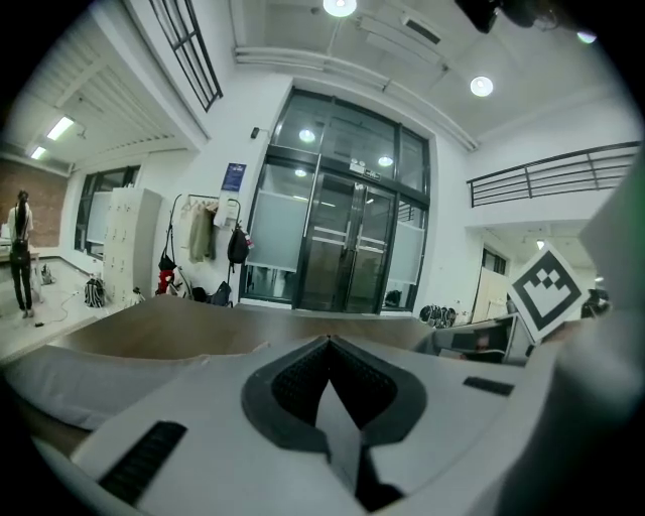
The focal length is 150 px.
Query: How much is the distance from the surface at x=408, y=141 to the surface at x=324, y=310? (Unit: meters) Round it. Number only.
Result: 4.2
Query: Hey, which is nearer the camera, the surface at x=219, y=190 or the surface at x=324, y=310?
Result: surface at x=219, y=190
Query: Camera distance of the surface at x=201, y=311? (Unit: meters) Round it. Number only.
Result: 0.4
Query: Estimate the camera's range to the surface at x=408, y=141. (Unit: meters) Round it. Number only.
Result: 2.8
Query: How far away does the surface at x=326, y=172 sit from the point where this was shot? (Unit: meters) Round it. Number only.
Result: 2.4
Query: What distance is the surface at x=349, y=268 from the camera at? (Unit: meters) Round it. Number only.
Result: 2.6
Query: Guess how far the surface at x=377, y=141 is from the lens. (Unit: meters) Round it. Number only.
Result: 2.6
